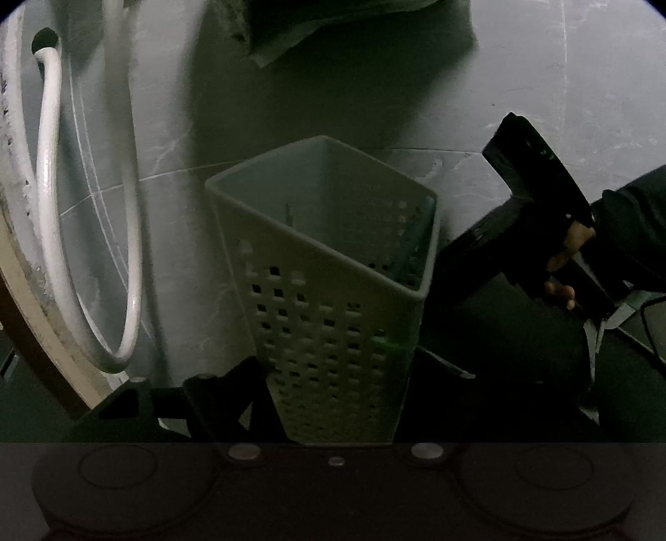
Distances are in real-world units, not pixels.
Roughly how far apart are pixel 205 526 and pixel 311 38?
33.7 cm

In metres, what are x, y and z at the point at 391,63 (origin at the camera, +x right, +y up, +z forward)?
(0.057, 0.218, 0.245)

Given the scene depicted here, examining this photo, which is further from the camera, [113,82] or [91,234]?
[91,234]

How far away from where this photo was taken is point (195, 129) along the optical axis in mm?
277

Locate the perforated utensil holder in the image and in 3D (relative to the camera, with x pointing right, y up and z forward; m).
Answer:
(333, 300), at (0.000, -0.005, 0.093)

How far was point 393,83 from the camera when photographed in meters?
0.257

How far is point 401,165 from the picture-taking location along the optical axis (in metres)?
0.309

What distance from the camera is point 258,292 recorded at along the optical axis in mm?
104

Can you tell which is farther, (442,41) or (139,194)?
(139,194)

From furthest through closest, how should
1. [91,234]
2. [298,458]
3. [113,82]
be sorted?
[91,234] > [113,82] > [298,458]

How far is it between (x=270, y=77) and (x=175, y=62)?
11.1cm

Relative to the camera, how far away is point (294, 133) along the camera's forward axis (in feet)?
0.943

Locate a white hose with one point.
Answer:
(50, 217)

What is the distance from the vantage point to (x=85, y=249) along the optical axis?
307mm

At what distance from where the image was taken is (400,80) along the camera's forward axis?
255 millimetres

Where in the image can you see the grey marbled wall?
(561, 104)

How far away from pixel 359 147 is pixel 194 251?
0.768ft

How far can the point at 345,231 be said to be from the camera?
176 mm

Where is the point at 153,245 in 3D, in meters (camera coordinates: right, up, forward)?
(-0.237, 0.050, 0.355)

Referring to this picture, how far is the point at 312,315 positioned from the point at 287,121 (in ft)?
0.833
